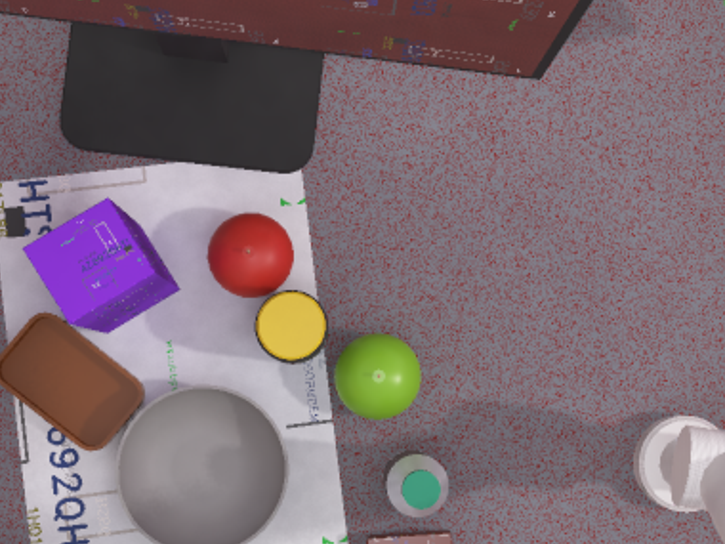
**Depth estimate for the tray at (x=69, y=382), please.**
1.39 meters.

**How far is the bottle at (x=414, y=483) to the tray at (x=69, y=382)?**
0.34 meters.

**Checking: how far is point (x=103, y=270) from my camera right now?**
1.19 meters.

**Does point (x=170, y=392) lie beyond 2.1 meters of the camera? Reply YES or NO.**
NO.

**Using depth, how far is point (x=81, y=92) from point (x=103, y=270)?**
0.26 meters.

**What's the distance from my viewpoint to the bottle at (x=414, y=483)?**
1.23 meters.

**Compute the norm of the vector from point (x=403, y=499) to point (x=666, y=493).**
0.26 meters.

**How much distance separates the camera from point (x=371, y=497)?**
1.39 meters.

